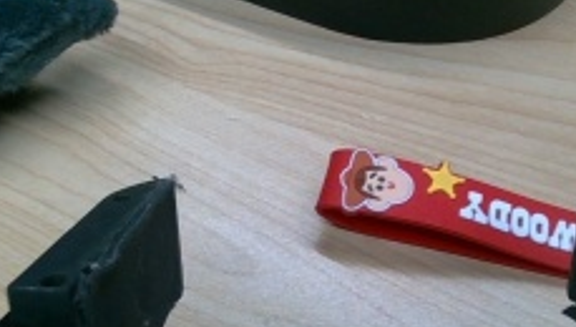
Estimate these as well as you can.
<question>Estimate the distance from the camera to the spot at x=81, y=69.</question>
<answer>Approx. 185 mm.</answer>
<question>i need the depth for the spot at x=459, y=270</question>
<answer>Approx. 133 mm.</answer>
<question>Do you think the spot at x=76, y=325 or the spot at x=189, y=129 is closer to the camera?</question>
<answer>The spot at x=76, y=325.</answer>
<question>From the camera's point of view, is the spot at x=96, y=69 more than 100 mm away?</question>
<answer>Yes.</answer>
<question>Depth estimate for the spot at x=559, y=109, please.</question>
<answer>Approx. 167 mm.</answer>
